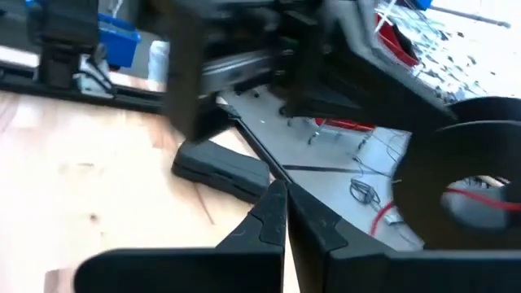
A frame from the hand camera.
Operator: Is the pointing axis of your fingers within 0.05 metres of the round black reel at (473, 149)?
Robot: no
